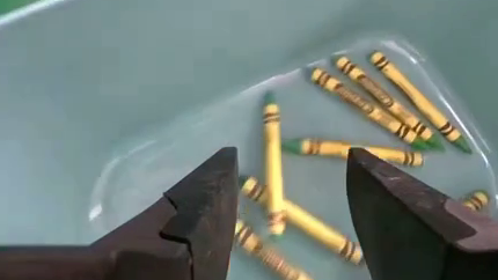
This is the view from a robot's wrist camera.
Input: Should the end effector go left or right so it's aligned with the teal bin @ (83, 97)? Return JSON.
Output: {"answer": "left"}
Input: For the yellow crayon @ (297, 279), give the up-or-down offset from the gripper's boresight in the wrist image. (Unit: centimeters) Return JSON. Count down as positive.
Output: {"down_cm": 10.6}
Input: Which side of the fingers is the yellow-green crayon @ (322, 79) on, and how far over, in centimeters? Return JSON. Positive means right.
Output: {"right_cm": 2.7}
